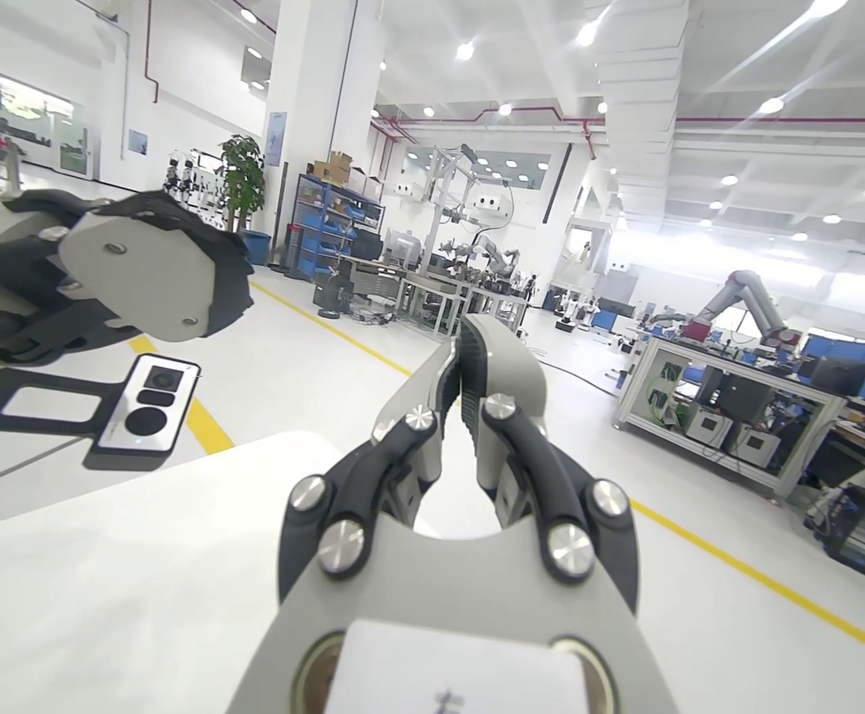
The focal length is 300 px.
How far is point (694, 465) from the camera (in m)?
2.568
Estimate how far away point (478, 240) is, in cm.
386.0
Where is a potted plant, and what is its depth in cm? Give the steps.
Pixel: (240, 162)
Opposite edges: (223, 182), (263, 180)
Span in the image = √((263 − 223)² + (182 − 180)²) = 40 px
True span ≈ 57.2 cm
Depth = focal length × true span ÷ span in the image = 300 × 57.2 ÷ 40 = 429.0 cm
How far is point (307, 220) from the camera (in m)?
4.661
